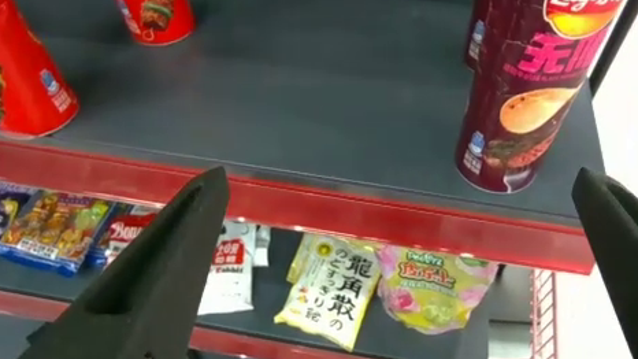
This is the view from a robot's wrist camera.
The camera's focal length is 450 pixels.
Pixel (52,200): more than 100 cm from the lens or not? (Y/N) N
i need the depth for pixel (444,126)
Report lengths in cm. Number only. 38.7
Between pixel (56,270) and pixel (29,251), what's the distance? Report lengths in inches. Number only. 2.2
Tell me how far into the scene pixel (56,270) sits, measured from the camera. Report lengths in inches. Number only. 31.3
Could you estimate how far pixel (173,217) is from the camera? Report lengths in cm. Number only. 10.0
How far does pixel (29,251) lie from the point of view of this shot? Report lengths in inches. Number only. 31.5
